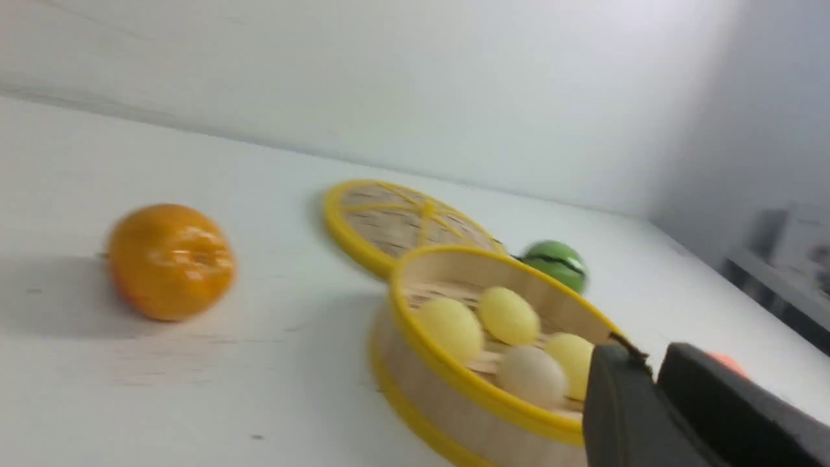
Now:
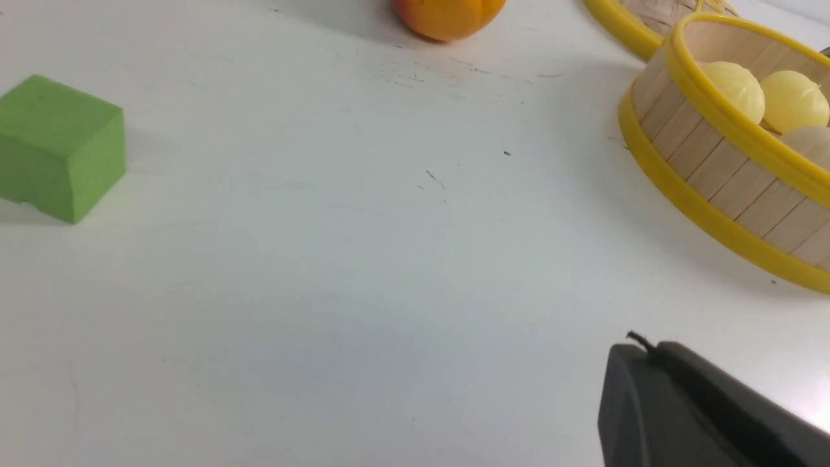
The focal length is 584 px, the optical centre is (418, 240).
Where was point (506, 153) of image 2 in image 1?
[254, 437]
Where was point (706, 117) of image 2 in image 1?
[432, 366]
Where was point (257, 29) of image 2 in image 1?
out of view
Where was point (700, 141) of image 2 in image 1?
[432, 387]
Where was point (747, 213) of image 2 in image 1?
[483, 446]
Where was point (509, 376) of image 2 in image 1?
out of view
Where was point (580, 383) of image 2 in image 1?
out of view
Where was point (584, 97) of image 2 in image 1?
[333, 342]
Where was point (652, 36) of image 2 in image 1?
[387, 261]
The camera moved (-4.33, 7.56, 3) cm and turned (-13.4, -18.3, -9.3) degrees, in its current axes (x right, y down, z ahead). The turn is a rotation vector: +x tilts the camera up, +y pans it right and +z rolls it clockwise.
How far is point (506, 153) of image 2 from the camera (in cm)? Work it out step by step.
Same point in image 1: (254, 437)
Lens distortion: small
Corrected for the turn = (254, 437) rotated by (13.4, 18.3, 9.3) degrees = (431, 276)
Shift in y = 276 − 153 = 123 px
Pixels from centre = 276 − 240 = 36 px
Depth = (focal length × move down − pixels from centre × move ahead) / shift = (584 × 7.56 − 36 × 3) / 123 = (4415.04 − 108) / 123 = 4307.04 / 123 = 35.0 cm
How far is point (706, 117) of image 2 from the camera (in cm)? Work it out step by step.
Same point in image 1: (432, 366)
Lens distortion: small
Corrected for the turn = (432, 366) rotated by (13.4, 18.3, 9.3) degrees = (614, 246)
Shift in y = 246 − 117 = 129 px
Pixels from centre = 246 − 240 = 6 px
Depth = (focal length × move down − pixels from centre × move ahead) / shift = (584 × 7.56 − 6 × 3) / 129 = (4415.04 − 18) / 129 = 4397.04 / 129 = 34.1 cm
